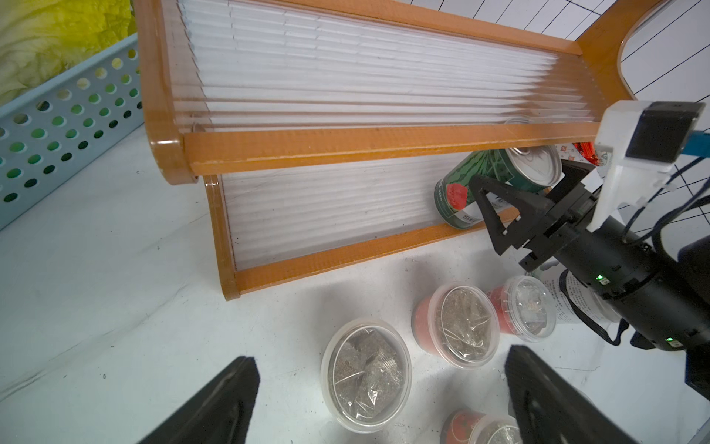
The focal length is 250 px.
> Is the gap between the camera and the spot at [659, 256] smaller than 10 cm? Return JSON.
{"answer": false}
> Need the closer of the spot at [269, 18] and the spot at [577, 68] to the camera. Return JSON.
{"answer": "spot at [269, 18]"}
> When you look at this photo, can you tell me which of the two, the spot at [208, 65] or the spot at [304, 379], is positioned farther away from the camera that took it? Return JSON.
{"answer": "spot at [304, 379]"}
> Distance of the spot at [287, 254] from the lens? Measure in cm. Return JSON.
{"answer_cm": 27.0}
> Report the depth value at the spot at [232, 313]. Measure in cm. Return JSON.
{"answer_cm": 23.7}
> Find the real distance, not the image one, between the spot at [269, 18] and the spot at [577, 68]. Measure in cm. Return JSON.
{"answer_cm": 34.4}
